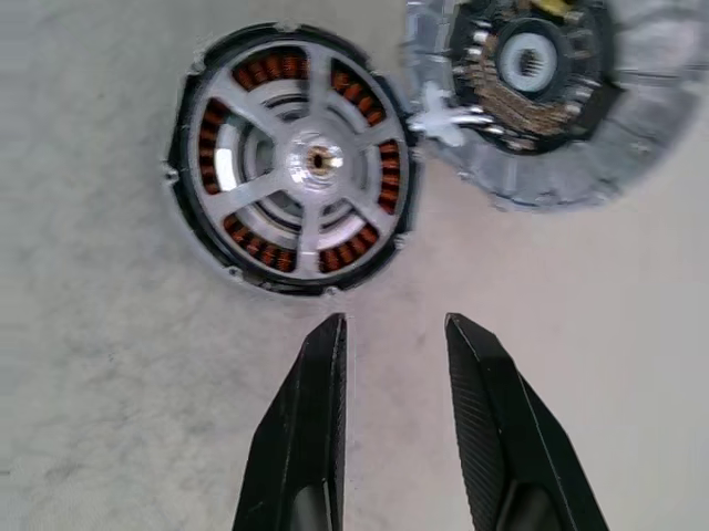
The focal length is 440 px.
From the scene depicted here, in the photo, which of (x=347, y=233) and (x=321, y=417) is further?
(x=347, y=233)

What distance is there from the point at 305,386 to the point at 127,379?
0.285 feet

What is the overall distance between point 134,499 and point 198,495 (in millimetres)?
19

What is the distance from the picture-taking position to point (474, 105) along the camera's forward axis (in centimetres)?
13.2

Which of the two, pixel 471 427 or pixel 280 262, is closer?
pixel 471 427

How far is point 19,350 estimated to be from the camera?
0.122 metres

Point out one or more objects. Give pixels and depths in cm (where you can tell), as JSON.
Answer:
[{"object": "lid", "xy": [555, 89]}, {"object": "spoked rotor", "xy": [299, 167], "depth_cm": 13.6}]

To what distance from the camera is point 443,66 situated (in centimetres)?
12.8

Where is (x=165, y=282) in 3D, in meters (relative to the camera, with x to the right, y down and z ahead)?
(-0.058, 0.006, 0.139)

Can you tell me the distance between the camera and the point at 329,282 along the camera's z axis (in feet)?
0.489

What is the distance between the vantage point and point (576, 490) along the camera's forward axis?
0.060m

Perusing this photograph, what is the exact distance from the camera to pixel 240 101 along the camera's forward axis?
131mm

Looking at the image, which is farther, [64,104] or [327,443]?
[64,104]

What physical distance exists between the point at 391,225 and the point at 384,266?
0.048 feet

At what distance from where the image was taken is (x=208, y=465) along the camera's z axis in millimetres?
145

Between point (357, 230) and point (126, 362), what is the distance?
0.276ft

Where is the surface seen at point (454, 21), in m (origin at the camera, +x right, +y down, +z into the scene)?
(0.030, -0.070, 0.124)

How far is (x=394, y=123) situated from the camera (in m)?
0.143
